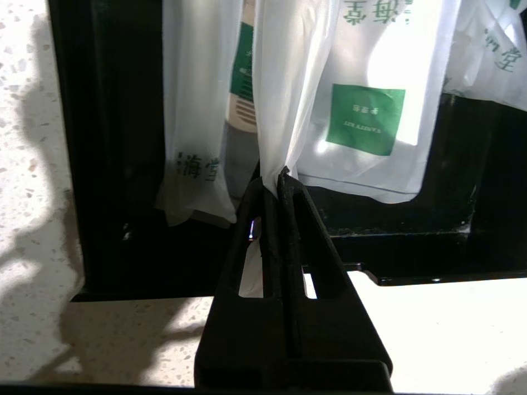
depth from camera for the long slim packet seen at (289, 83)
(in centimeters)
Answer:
Around 13.3 centimeters
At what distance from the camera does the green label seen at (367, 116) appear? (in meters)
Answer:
Around 0.157 meters
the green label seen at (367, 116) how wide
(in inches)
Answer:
Around 1.2 inches
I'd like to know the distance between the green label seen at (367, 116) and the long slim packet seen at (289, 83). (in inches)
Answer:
Around 1.8 inches
